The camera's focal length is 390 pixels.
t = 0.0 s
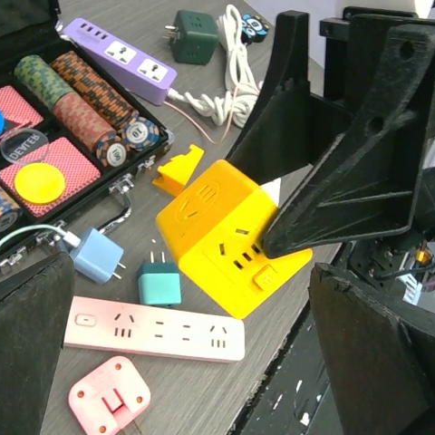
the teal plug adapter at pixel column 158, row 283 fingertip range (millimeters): 268
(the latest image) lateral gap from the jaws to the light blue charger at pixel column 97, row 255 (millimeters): left: 99
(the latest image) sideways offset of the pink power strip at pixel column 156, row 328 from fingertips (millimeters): left: 40
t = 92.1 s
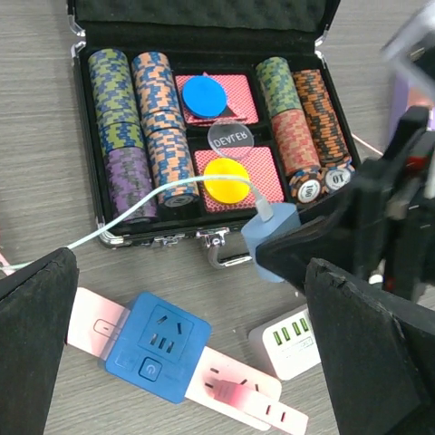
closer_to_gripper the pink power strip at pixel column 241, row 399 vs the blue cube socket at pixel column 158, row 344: blue cube socket
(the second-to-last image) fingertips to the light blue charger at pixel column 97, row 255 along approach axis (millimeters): 142
